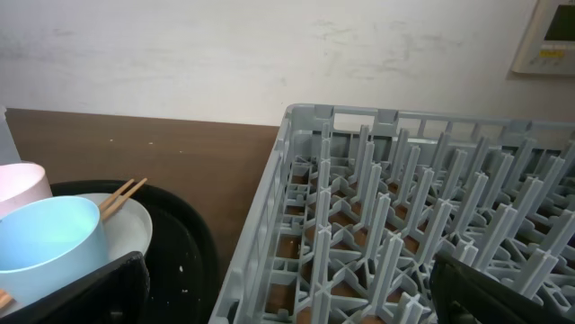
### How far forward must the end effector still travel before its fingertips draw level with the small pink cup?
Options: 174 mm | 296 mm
174 mm

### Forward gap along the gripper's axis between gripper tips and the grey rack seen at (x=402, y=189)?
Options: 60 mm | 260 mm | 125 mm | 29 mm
260 mm

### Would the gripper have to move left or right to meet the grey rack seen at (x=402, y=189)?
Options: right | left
right

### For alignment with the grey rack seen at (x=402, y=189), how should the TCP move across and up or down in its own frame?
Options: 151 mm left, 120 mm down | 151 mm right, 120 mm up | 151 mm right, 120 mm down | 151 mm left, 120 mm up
151 mm right, 120 mm down

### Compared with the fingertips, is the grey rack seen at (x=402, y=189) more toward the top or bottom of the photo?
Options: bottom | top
top

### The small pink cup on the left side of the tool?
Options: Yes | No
Yes

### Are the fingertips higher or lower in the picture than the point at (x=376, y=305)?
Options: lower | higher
higher

